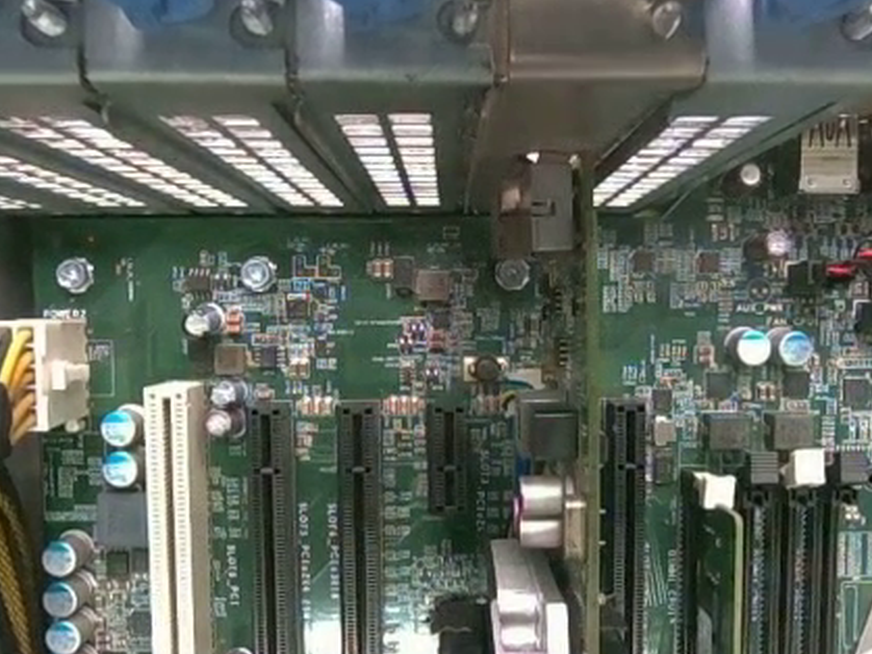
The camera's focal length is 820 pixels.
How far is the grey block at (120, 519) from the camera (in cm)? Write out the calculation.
True span ≈ 1.3 cm
Edges: (120, 492), (120, 548)
Span in pixels = 548 − 492 = 56 px
Distance = focal length × true span ÷ span in pixels = 820 × 1.3 ÷ 56 = 19.0 cm
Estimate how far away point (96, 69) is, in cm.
8.0
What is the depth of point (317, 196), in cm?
16.1
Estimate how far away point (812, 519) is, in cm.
19.3
